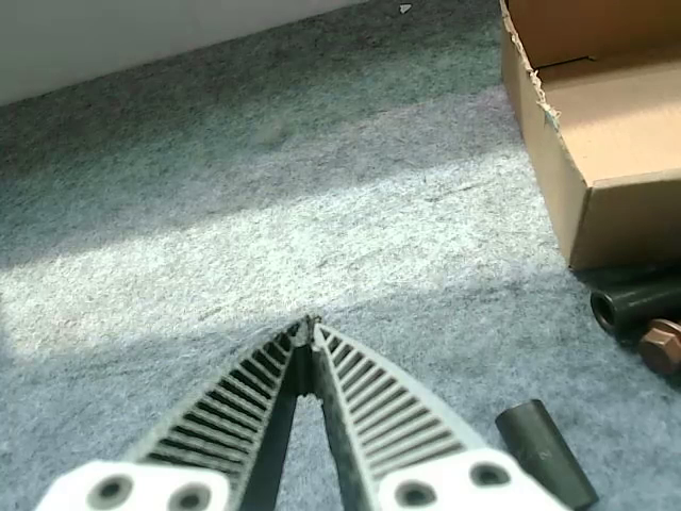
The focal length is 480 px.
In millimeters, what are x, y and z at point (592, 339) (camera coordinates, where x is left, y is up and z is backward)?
(-99, -33, -189)

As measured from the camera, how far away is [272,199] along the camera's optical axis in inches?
11.09

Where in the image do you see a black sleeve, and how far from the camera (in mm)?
(543, 454), 156 mm

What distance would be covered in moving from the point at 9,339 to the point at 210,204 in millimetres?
131

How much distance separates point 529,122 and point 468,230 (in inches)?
2.41

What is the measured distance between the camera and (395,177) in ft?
0.88

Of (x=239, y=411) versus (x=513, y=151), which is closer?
(x=239, y=411)

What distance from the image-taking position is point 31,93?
1.445 ft

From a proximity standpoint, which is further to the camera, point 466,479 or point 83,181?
point 83,181

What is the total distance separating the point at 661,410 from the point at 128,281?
0.838 ft

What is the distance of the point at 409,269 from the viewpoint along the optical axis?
0.23m

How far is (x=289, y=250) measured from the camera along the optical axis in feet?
0.83

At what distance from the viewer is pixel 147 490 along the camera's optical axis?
7.0 cm

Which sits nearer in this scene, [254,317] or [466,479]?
[466,479]

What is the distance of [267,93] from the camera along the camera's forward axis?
0.35m

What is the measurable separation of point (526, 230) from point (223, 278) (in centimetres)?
15.3

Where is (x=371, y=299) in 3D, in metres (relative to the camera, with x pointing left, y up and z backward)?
(-0.015, -0.021, -0.223)

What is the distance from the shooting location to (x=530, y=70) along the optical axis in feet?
0.71
